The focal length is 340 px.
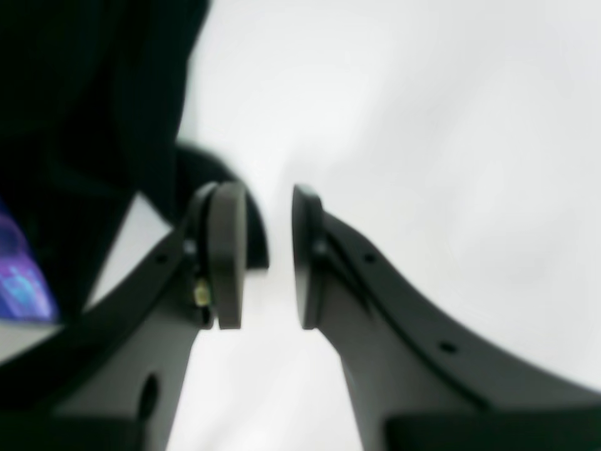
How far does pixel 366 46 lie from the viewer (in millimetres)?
219

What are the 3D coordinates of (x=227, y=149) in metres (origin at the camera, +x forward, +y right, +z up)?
(0.206, -0.045, 0.046)

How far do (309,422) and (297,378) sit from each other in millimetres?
24

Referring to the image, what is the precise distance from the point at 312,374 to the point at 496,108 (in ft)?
0.620

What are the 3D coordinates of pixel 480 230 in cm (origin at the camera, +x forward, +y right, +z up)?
(20.7, 10.1, -0.3)

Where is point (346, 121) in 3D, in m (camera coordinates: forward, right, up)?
(0.212, 0.027, 0.063)

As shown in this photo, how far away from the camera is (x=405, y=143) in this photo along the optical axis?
21.2 cm

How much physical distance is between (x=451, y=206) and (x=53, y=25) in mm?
255

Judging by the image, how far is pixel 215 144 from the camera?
0.205 meters

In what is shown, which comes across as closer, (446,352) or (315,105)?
(446,352)

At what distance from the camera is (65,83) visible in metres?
0.185

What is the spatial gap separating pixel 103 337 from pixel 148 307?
0.010 metres

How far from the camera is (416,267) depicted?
0.663 feet

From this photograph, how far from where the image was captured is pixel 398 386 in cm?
6.4

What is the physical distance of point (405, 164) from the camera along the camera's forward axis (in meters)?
0.210

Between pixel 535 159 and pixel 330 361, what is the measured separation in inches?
6.53

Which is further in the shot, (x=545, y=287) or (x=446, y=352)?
(x=545, y=287)

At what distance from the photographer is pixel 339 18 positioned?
0.220m

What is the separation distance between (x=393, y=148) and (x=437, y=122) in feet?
0.101

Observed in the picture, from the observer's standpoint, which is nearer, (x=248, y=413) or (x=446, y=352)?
(x=446, y=352)

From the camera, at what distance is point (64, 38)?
7.32 inches
